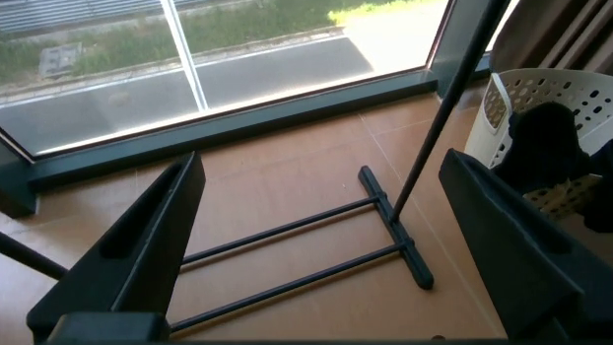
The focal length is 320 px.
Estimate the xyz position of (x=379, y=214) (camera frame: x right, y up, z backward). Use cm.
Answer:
(14.7, -8.4, -64.3)

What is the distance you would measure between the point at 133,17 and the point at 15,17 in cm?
18.9

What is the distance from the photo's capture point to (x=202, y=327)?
0.516m

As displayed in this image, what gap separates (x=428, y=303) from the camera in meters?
0.528

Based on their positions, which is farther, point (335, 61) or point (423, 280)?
point (335, 61)

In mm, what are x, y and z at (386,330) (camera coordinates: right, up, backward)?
(127, -249, -502)

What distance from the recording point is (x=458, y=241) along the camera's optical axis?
1.961 feet

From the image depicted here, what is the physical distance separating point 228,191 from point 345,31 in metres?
0.486

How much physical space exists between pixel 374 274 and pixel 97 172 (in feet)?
2.034

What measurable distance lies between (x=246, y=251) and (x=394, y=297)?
0.270 m

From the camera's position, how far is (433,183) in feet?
2.199

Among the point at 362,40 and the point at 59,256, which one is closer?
the point at 59,256

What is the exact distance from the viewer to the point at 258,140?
75.0cm

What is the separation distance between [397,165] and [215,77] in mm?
461

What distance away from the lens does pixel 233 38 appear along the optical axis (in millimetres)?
698

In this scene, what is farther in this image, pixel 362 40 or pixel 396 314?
pixel 362 40

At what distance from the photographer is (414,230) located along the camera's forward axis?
60.6 centimetres

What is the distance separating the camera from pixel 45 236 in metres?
0.610

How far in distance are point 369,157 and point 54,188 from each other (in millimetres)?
687

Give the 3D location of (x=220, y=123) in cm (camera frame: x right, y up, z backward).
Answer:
(-20.9, 11.9, -78.2)

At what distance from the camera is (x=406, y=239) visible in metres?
0.589
